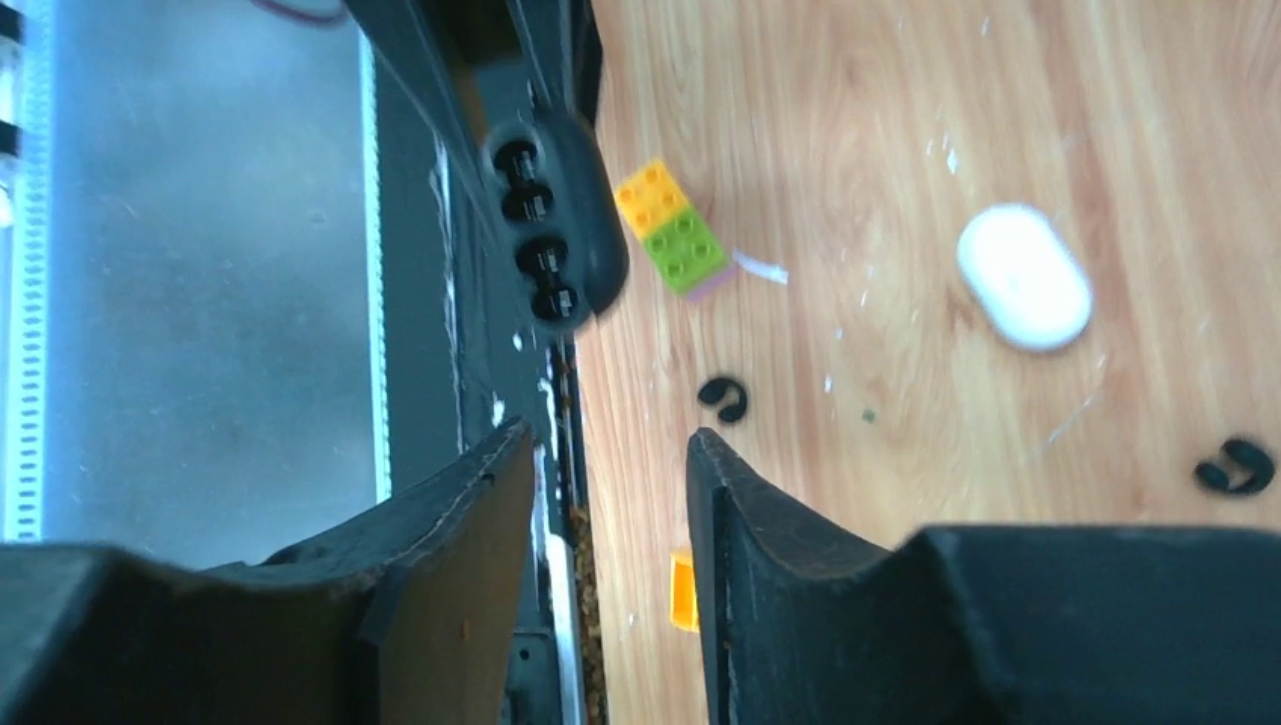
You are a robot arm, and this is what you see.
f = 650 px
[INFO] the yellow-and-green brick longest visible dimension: 6.8 cm
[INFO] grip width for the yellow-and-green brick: 3.1 cm
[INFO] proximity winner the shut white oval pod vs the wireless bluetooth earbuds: The shut white oval pod
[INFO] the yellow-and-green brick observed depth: 31.9 cm
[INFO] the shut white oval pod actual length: 6.8 cm
